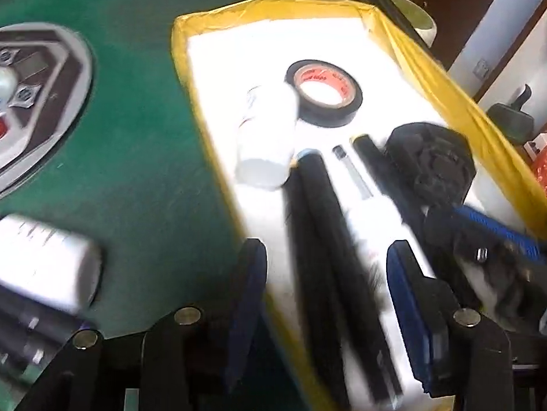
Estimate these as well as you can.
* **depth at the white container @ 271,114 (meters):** 0.199
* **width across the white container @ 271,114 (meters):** 0.031
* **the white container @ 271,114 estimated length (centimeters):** 6.4
